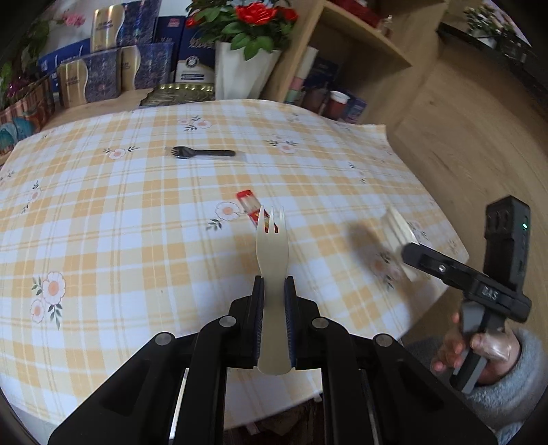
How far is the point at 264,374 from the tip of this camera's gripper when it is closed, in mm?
106

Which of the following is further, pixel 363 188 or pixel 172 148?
pixel 363 188

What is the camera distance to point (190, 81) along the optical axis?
57.0cm

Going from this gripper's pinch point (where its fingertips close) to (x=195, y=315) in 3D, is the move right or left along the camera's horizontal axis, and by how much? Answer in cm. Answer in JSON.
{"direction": "left", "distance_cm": 7.1}

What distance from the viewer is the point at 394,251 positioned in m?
0.170

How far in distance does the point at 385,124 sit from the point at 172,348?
0.886m

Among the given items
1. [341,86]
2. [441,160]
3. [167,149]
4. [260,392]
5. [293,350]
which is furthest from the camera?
[341,86]

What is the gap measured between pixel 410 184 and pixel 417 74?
444mm

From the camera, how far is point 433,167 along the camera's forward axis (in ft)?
1.920

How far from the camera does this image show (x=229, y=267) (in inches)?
8.52

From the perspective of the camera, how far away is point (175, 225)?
0.736 feet

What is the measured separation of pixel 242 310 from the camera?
0.091 metres

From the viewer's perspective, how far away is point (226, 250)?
0.227 meters

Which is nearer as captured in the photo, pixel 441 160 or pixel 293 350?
pixel 293 350

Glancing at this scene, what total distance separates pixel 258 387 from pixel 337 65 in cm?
103.5

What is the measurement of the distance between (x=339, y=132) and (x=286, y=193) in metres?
0.381

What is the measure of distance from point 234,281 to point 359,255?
18.3 centimetres

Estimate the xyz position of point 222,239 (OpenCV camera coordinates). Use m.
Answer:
(-0.057, 0.013, 0.233)

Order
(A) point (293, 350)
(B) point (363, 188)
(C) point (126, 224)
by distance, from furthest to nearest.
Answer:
(B) point (363, 188) → (C) point (126, 224) → (A) point (293, 350)

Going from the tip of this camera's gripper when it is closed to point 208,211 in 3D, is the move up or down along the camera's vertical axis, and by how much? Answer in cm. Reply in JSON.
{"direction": "up", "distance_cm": 5.5}

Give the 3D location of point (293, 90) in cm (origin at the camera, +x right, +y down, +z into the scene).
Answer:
(6.2, -40.0, 52.1)

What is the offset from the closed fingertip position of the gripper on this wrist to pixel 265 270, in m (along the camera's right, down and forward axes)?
(-0.004, -0.007, 0.001)

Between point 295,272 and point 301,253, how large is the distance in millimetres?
29

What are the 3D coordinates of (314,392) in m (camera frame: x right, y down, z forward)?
(0.041, 0.163, 0.159)

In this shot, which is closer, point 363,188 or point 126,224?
point 126,224

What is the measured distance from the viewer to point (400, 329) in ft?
0.751

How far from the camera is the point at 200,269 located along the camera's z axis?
205 millimetres
